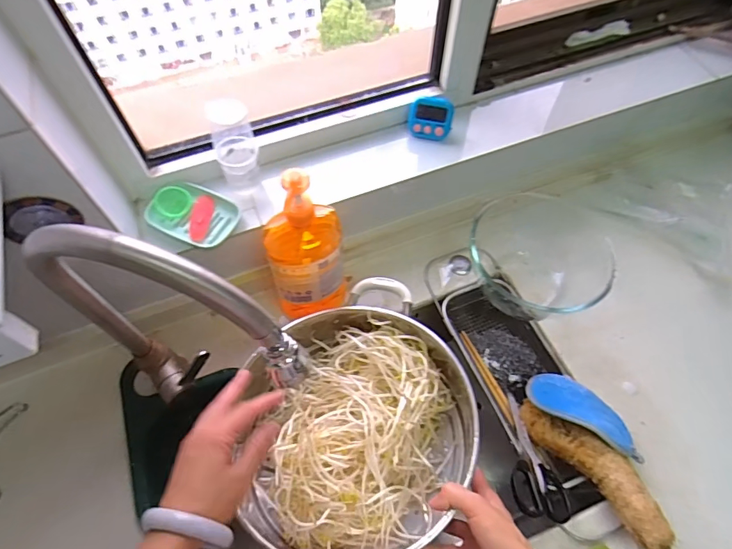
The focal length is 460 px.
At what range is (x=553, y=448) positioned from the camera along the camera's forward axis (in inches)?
23.51

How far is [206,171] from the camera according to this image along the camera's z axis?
647mm

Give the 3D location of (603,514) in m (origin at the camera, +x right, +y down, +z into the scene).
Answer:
(0.293, 0.296, 0.566)

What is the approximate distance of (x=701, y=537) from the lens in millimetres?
550

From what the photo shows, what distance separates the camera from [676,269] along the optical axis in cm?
70.6

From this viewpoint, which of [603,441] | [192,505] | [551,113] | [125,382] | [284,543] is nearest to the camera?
[192,505]

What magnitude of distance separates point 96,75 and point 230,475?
1.503ft

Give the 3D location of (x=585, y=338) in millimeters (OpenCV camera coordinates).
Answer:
(322, 93, 672)

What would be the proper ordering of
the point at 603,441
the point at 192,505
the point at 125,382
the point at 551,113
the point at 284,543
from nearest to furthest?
the point at 192,505, the point at 284,543, the point at 603,441, the point at 125,382, the point at 551,113

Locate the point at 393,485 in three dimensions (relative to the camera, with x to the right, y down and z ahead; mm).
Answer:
(31, 244, 530)

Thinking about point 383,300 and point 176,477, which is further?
point 383,300

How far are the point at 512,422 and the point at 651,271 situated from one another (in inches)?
12.66

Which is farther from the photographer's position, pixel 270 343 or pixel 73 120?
pixel 73 120

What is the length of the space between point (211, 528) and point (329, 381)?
0.24 metres

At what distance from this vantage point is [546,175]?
0.78m

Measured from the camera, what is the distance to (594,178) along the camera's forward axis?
0.79 meters

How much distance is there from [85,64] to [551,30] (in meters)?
0.68

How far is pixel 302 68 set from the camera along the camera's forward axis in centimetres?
77.1

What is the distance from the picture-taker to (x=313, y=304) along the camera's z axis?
28.17 inches

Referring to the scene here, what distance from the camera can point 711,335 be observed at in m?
0.71

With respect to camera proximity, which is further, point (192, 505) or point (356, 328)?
point (356, 328)

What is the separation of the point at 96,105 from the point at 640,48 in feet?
2.68

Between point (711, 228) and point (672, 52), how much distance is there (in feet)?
0.99
